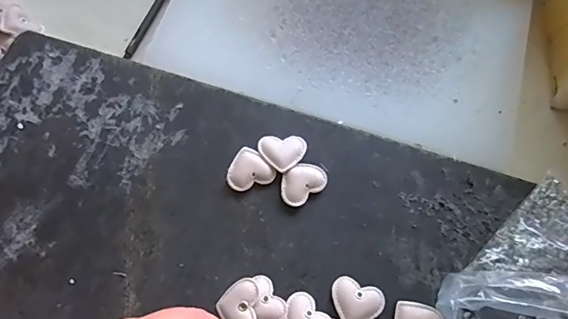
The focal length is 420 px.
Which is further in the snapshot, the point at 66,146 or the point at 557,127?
the point at 557,127

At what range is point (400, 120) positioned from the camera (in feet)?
1.081

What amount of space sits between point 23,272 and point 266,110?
201 millimetres

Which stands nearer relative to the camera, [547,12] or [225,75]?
[225,75]

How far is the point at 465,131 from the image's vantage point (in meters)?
0.328

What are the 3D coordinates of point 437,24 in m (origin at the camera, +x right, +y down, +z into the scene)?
(0.130, -0.114, 0.356)

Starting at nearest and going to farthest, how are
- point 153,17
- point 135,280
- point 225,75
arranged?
1. point 135,280
2. point 225,75
3. point 153,17

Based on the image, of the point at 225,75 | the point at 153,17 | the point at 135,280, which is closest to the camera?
the point at 135,280

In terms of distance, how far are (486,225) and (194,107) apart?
0.763ft

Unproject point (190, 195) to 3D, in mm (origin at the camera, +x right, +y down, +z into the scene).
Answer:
(-67, 25, 304)

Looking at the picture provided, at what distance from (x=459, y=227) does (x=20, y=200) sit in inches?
12.23

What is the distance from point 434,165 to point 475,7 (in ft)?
0.497

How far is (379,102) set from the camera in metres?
0.334

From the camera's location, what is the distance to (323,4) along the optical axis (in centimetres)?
35.8

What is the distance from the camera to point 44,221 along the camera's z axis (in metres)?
0.296

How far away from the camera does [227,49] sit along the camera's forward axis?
0.343m

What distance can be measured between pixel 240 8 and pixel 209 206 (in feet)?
0.554

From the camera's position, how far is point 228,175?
1.006 ft

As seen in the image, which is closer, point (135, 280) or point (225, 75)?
point (135, 280)

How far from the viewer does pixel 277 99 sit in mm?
332

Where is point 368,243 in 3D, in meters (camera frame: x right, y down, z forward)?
(0.059, 0.059, 0.299)

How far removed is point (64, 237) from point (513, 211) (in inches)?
12.45

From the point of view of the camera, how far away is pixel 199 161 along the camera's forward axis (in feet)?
1.019
